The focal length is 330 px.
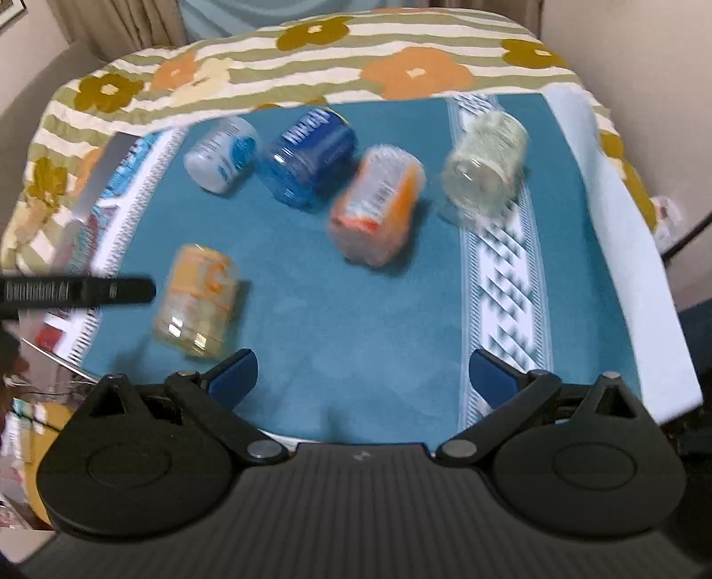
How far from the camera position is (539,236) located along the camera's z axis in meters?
0.27

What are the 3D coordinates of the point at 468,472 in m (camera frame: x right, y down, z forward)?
(0.019, 0.035, 0.049)

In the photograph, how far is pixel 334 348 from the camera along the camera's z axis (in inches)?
9.76

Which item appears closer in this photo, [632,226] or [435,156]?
[632,226]

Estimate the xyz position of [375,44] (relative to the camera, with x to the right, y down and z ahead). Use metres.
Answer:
(0.045, -0.668, 0.805)

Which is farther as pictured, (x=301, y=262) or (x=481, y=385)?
(x=301, y=262)

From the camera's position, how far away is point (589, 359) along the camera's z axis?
0.681 ft

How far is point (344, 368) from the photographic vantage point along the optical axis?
24.0cm

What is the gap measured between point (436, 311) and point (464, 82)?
673mm

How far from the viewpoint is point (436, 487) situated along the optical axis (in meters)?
0.05

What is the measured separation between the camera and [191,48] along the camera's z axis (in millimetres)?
1004

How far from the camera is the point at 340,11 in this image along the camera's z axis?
1.19 meters

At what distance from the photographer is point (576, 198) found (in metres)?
0.28

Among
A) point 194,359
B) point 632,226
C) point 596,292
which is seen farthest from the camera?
point 194,359

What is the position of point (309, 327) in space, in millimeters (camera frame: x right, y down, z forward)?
(-40, 43, 259)

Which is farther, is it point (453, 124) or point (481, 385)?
point (453, 124)

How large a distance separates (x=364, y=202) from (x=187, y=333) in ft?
0.53

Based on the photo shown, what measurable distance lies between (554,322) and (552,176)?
16.2 centimetres

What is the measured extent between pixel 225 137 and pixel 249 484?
1.136 feet

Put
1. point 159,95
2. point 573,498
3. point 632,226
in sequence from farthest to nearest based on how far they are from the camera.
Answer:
1. point 159,95
2. point 632,226
3. point 573,498

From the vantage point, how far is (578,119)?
29.7cm

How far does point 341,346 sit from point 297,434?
0.07 meters

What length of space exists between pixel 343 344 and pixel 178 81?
48.15 inches
